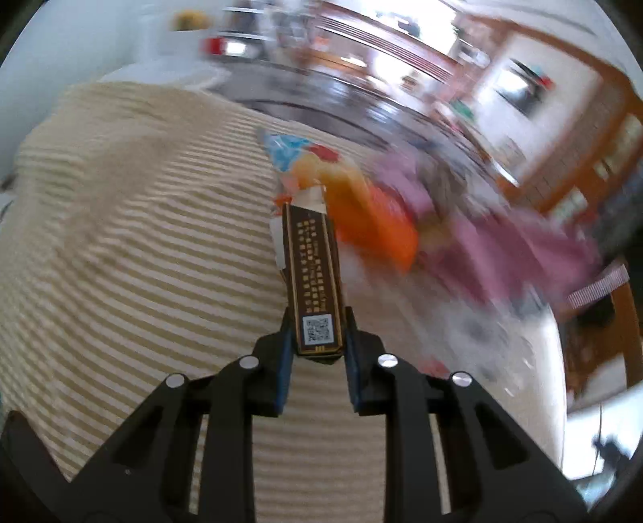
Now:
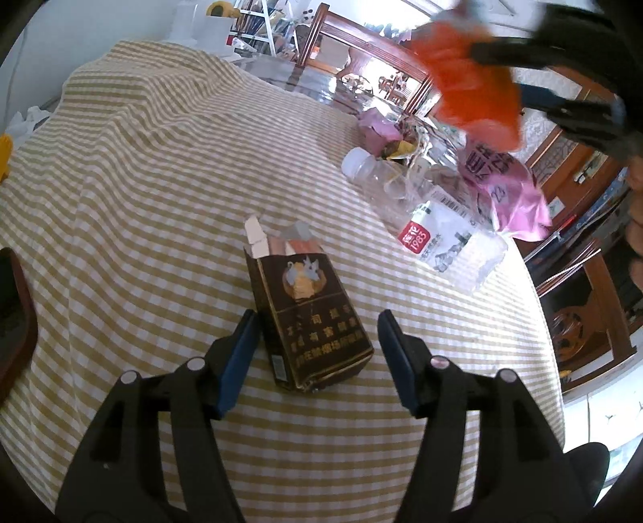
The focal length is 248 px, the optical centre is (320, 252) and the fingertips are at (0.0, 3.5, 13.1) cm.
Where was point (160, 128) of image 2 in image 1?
[108, 245]
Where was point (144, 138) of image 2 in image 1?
[92, 266]
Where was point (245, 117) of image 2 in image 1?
[229, 187]
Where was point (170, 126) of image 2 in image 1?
[121, 237]
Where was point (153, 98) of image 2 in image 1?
[96, 192]
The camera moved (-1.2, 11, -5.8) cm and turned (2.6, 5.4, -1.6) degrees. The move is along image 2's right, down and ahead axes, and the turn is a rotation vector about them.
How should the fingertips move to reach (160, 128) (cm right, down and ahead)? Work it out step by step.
In image 1: (108, 245)
Lens distortion: too large to triangulate
Estimated depth: about 16.9 cm
Right of the camera: about -14.4 cm
Down from the camera: about -11.2 cm
From the fingertips = (right, down, depth) - fingertips = (-14.4, -11.2, 16.9) - (0.0, 3.5, 13.1) = (-14.4, -14.7, 3.8) cm
Between the fingers? no
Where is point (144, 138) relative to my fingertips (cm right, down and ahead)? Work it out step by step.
In image 1: (92, 266)
Lens distortion: too large to triangulate
Estimated depth: about 15.5 cm
Right of the camera: about -15.0 cm
Down from the camera: about -9.8 cm
From the fingertips = (right, down, depth) - fingertips = (-15.0, -9.8, 15.5) - (0.0, 3.5, 13.1) = (-15.0, -13.3, 2.4) cm
Between the fingers? no
